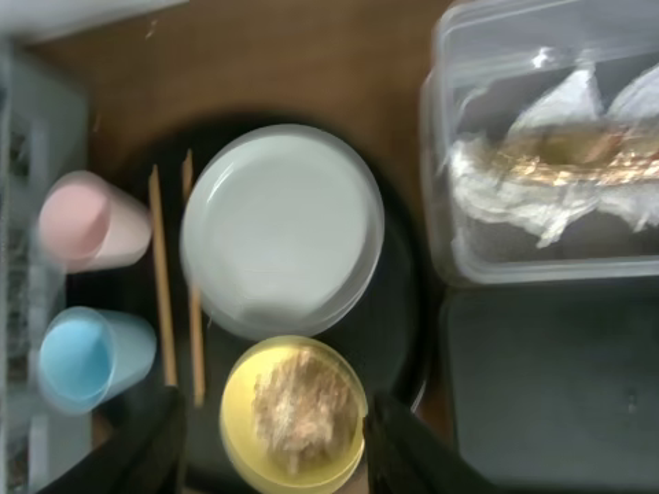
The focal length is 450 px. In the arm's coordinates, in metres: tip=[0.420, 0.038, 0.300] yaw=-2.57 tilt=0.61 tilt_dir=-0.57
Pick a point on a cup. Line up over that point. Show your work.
Cup: at (99, 343)
Spot straight below the gripper: (374, 328)
Error right in the picture ≈ -0.240 m
Error up in the picture ≈ -0.017 m
Picture right, in the arm's axes = (cos(yaw), sin(yaw)) = (cos(-2.57), sin(-2.57)) = (-0.841, -0.541)
Picture up, in the arm's axes = (-sin(yaw), cos(yaw)) = (0.541, -0.841)
Move = error right × picture right + error up × picture up = -0.240 × (-0.841, -0.541) + (-0.017) × (0.541, -0.841) = (0.193, 0.144) m
Target = tip + move = (0.420, 0.038) + (0.193, 0.144) = (0.613, 0.182) m
Distance to move = √(0.193² + 0.144²) = 0.241 m
Lined up before moving (within 0.02 m)? 0.241 ≥ 0.02, so no
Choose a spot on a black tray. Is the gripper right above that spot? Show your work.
Black tray: at (382, 336)
Spot straight below the gripper: (374, 328)
Error right in the picture ≈ 0.006 m
Error up in the picture ≈ -0.007 m
Picture right, in the arm's axes = (cos(yaw), sin(yaw)) = (cos(-2.57), sin(-2.57)) = (-0.841, -0.541)
Picture up, in the arm's axes = (-sin(yaw), cos(yaw)) = (0.541, -0.841)
Move = error right × picture right + error up × picture up = 0.006 × (-0.841, -0.541) + (-0.007) × (0.541, -0.841) = (-0.009, 0.003) m
Target = tip + move = (0.420, 0.038) + (-0.009, 0.003) = (0.411, 0.041) m
Distance to move = √((-0.009)² + 0.003²) = 0.009 m
Lined up (within 0.02 m)? 0.009 < 0.02, so yes
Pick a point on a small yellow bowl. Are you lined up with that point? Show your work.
Small yellow bowl: at (247, 446)
Spot straight below the gripper: (374, 328)
Error right in the picture ≈ -0.105 m
Error up in the picture ≈ -0.100 m
Picture right, in the arm's axes = (cos(yaw), sin(yaw)) = (cos(-2.57), sin(-2.57)) = (-0.841, -0.541)
Picture up, in the arm's axes = (-sin(yaw), cos(yaw)) = (0.541, -0.841)
Move = error right × picture right + error up × picture up = -0.105 × (-0.841, -0.541) + (-0.100) × (0.541, -0.841) = (0.034, 0.141) m
Target = tip + move = (0.420, 0.038) + (0.034, 0.141) = (0.454, 0.179) m
Distance to move = √(0.034² + 0.141²) = 0.145 m
Lined up (within 0.02 m)? 0.145 ≥ 0.02, so no
